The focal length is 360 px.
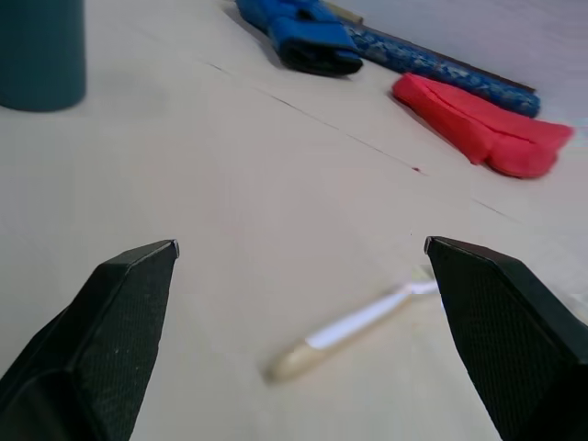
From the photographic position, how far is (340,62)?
1.754 ft

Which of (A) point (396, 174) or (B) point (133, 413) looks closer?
(B) point (133, 413)

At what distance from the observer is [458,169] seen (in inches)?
17.83

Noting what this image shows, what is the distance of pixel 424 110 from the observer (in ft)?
1.742

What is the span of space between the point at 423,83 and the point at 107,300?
57.0 cm

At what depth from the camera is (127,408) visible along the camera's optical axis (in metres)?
0.068

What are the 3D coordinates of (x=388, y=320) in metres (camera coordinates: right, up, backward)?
(0.063, -0.065, -0.229)

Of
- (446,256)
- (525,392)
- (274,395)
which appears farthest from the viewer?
(274,395)

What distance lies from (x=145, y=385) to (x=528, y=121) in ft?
2.138

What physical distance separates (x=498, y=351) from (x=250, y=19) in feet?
2.134

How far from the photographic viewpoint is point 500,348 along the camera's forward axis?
6.9cm

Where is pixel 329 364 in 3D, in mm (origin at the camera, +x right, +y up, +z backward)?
(22, -78, -193)

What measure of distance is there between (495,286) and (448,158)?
43.9cm

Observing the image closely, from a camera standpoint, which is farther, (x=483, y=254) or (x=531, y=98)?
(x=531, y=98)

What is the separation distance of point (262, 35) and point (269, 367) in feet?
1.830

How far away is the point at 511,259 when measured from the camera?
0.076 m

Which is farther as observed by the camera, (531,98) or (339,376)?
(531,98)

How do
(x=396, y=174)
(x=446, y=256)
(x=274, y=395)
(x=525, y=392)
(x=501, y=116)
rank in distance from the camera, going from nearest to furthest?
(x=525, y=392) < (x=446, y=256) < (x=274, y=395) < (x=396, y=174) < (x=501, y=116)

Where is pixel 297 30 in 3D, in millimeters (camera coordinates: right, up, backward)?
(13, 266, -513)

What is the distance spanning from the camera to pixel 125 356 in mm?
69

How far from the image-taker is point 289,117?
40.5cm

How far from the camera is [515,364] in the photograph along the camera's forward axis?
0.065 metres
